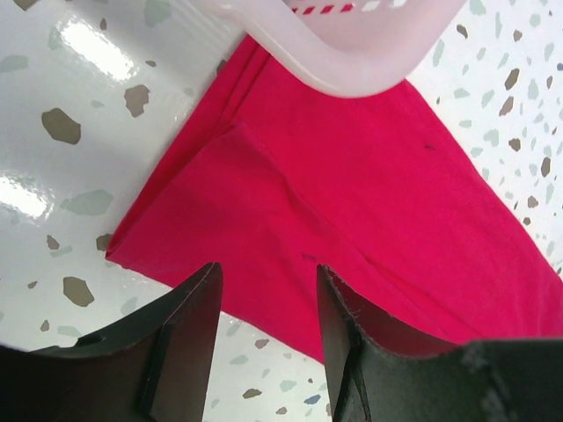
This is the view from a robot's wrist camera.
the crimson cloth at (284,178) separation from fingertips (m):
0.09
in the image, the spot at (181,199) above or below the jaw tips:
above
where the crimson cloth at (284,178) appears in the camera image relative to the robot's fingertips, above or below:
above
